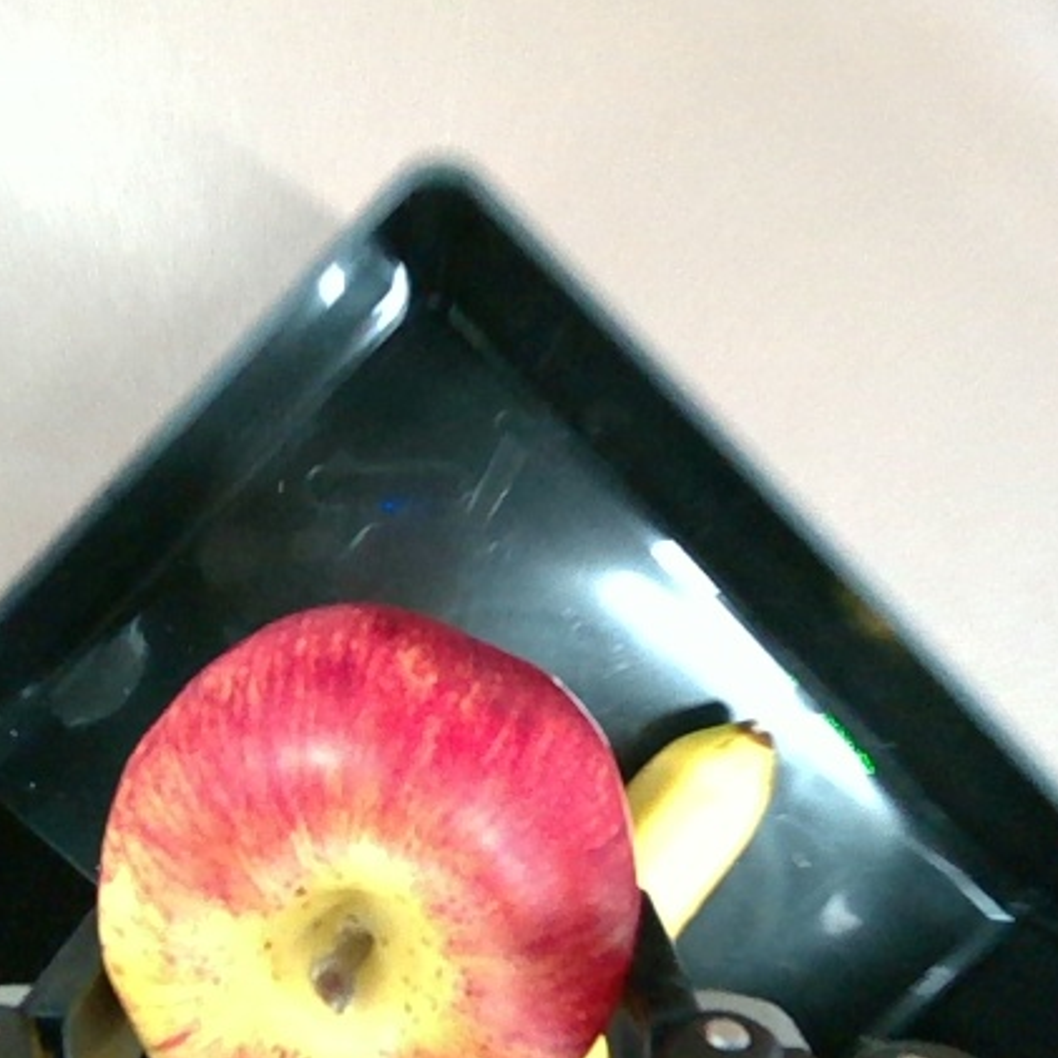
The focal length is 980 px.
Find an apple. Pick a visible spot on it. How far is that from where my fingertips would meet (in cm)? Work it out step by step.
Where the fingertips would meet: at (379, 962), depth ~ 16.4 cm
Apple: at (370, 888), depth ~ 11.5 cm
Forward = object depth - fingertip depth = 11.5 - 16.4 = -4.9 cm
Right of the fingertips ~ 0.2 cm
Down from the fingertips ~ -2.7 cm
Straight-line distance = sqrt(forward**2 + right**2 + down**2) = sqrt((-4.9)**2 + 0.2**2 + (-2.7)**2) = 5.6 cm
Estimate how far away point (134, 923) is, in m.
0.120
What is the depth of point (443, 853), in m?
0.114
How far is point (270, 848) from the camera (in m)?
0.115
